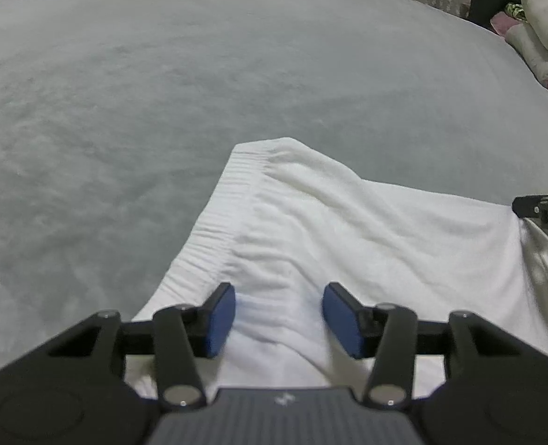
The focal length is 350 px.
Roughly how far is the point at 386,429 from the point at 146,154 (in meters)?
0.223

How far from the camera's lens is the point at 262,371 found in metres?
0.140

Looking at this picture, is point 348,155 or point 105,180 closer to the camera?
point 105,180

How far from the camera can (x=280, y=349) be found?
5.79 inches

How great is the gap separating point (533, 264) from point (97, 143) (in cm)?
34.3

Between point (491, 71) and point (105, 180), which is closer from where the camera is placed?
point (105, 180)

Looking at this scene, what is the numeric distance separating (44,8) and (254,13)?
41.3cm

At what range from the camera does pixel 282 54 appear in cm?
37.9

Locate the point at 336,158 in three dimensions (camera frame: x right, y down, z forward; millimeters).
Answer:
(47, -49, 257)

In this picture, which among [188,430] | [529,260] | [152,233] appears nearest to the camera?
[188,430]

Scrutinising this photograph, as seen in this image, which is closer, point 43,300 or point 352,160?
point 43,300

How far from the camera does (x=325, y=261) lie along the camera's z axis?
0.185 m

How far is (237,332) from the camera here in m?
0.151

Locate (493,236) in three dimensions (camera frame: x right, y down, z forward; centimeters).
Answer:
(16.7, 1.2, 22.7)

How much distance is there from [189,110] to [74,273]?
166mm

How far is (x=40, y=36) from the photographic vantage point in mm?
357

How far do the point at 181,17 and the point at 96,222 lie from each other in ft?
1.290

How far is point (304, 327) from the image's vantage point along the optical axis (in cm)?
15.6

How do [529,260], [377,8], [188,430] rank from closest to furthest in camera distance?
[188,430], [529,260], [377,8]

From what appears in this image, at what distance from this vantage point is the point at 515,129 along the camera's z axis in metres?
0.381

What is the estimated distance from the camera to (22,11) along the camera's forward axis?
0.443 metres

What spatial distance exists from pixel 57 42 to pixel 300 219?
40.7 cm

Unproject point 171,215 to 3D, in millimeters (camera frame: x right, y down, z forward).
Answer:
(-60, -4, 197)
